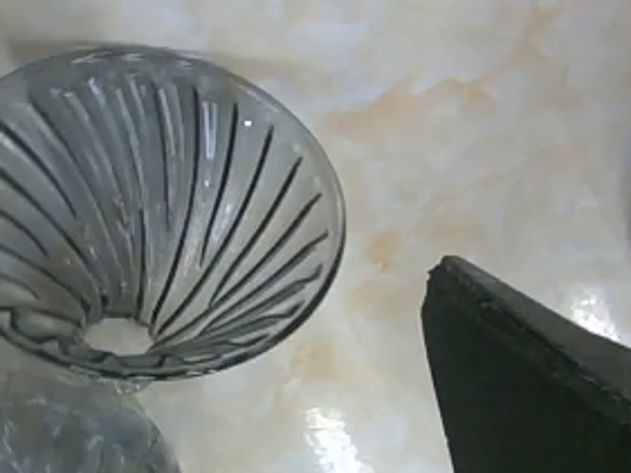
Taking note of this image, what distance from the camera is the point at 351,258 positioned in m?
0.307

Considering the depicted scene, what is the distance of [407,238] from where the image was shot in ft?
1.010

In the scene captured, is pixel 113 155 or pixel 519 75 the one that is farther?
pixel 519 75

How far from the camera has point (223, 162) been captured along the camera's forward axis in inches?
10.86

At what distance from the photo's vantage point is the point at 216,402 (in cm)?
32.2

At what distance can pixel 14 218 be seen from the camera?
256mm

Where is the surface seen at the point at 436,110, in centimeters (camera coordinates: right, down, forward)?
(3.8, -4.1, 28.8)

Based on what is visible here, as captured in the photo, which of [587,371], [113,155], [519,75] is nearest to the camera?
[587,371]

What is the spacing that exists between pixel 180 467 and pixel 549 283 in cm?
14.9

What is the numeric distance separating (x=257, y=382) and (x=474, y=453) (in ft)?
0.647

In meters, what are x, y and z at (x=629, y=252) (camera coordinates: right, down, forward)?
(0.108, 0.005, 0.329)

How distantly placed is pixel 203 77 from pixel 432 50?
72 mm

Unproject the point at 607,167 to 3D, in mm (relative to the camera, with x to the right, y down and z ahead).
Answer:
(96, -24, 311)

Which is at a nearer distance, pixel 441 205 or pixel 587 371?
pixel 587 371

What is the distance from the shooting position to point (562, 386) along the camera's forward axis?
0.101 meters

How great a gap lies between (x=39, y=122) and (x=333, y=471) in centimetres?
17.9

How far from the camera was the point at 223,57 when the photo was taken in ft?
0.869

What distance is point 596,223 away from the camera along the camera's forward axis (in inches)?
12.62

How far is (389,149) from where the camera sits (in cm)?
29.1

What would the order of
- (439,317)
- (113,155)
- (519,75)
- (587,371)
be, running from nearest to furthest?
(587,371)
(439,317)
(113,155)
(519,75)

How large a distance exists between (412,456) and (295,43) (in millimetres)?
170

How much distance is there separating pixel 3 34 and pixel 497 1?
0.494ft
